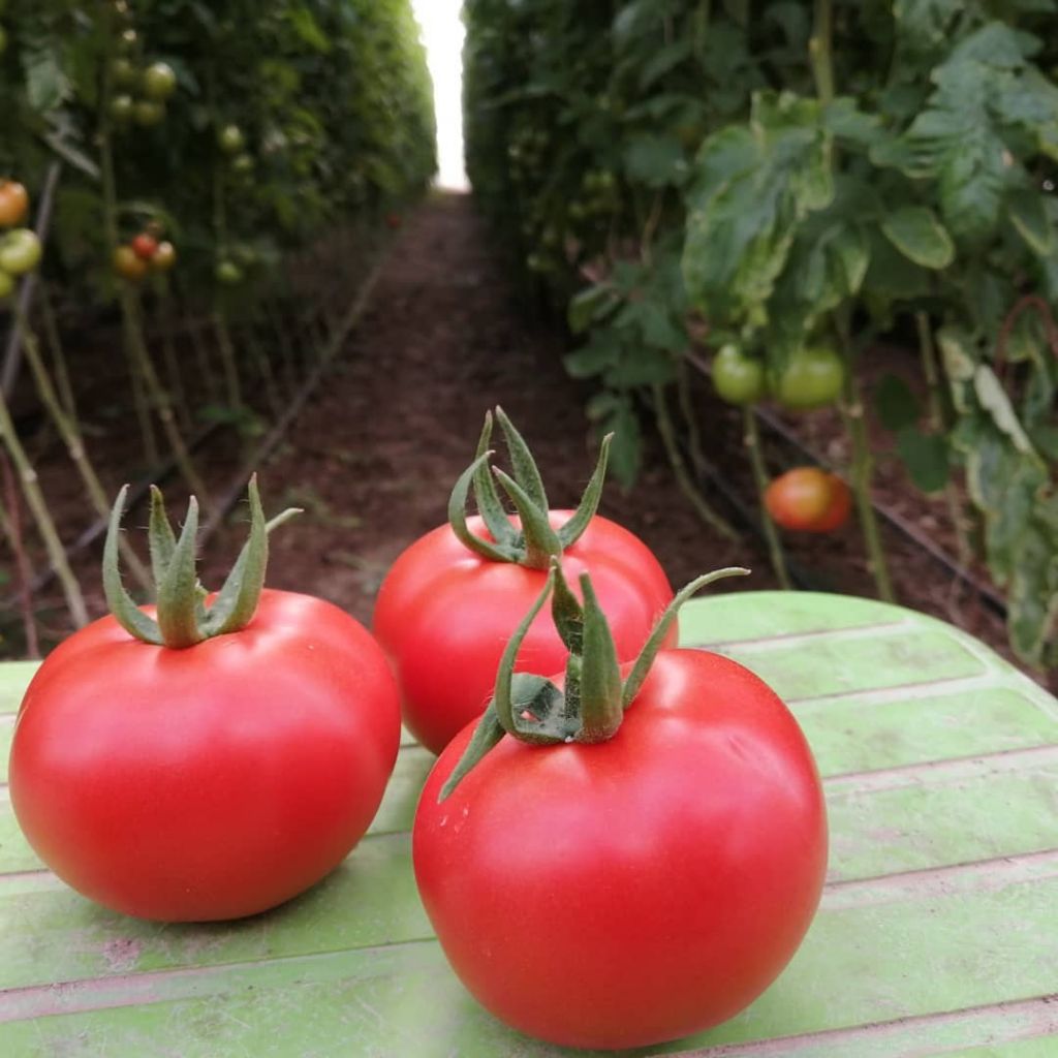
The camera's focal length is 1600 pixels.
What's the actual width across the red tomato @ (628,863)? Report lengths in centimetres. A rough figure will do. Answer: Approx. 7 centimetres
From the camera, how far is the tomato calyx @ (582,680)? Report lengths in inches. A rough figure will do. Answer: Approx. 11 inches
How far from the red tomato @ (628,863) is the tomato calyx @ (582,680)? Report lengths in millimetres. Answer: Approx. 33 millimetres
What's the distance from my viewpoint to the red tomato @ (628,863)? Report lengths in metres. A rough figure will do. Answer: Approx. 0.28 metres
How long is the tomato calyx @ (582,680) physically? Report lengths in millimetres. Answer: Approx. 69 millimetres
